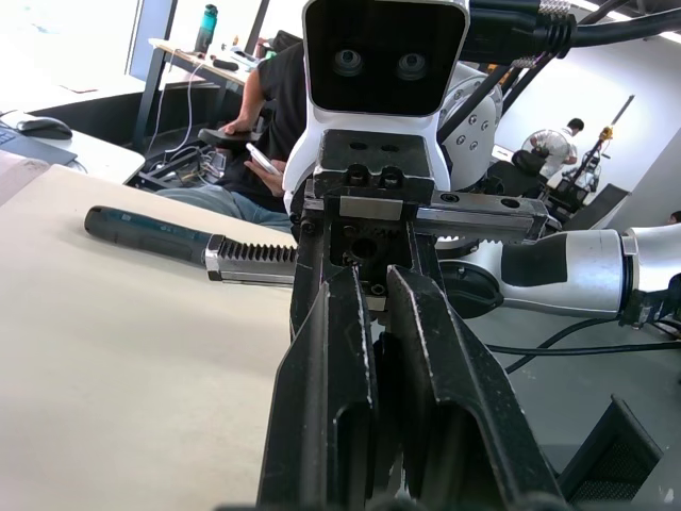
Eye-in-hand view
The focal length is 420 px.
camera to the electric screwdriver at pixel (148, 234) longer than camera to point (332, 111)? yep
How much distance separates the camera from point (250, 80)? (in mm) 1314 millimeters
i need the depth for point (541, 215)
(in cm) 13.4 centimeters
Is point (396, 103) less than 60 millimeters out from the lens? nope
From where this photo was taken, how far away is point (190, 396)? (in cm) 33.6 centimeters
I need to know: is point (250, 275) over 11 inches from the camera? nope
